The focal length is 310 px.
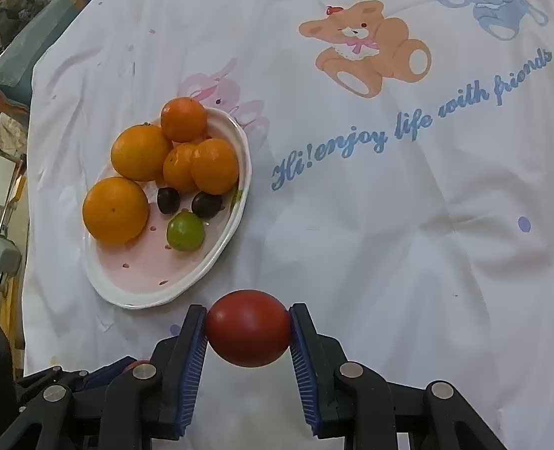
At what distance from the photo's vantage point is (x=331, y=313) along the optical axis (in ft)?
0.567

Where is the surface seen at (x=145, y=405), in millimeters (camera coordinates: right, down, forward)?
(-33, 47, 64)

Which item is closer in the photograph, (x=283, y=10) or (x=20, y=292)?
(x=283, y=10)

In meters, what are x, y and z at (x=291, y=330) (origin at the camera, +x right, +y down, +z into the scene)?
(0.006, 0.040, 0.111)

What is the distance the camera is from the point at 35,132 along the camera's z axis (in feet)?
1.269

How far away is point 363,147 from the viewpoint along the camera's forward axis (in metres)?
0.202

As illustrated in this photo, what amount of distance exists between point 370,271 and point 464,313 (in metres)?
0.063

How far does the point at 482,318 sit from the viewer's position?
13.9cm

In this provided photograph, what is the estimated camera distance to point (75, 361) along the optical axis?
0.776 feet

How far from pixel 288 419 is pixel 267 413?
15 millimetres

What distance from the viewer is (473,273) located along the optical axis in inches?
5.97

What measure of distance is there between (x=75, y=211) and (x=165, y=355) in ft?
1.026

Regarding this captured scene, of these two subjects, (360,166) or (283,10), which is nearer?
(360,166)

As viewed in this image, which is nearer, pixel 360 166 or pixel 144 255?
pixel 360 166

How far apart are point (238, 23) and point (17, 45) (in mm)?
474

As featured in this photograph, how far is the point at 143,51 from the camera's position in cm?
34.8

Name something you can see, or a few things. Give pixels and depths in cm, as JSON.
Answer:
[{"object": "white cloth", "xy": [435, 228], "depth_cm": 17.4}, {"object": "plate", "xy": [140, 288], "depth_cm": 23.8}]

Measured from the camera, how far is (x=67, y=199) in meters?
0.328
